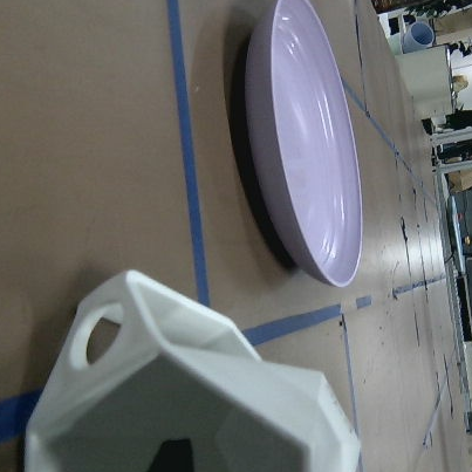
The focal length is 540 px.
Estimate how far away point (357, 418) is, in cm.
47.0
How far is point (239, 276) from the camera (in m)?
0.28
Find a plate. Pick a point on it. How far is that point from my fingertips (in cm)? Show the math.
Where the fingertips would meet: pixel (355, 447), depth ≈ 16.0 cm
Plate: pixel (301, 136), depth ≈ 39.9 cm
Ahead = object depth - fingertip depth = 39.9 - 16.0 = 23.9 cm
Right of the fingertips ≈ -2.2 cm
Down from the fingertips ≈ -14.2 cm
Total distance = √(ahead² + right² + down²) = √(23.9² + (-2.2)² + (-14.2)²) = 27.9 cm
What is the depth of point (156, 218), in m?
0.21
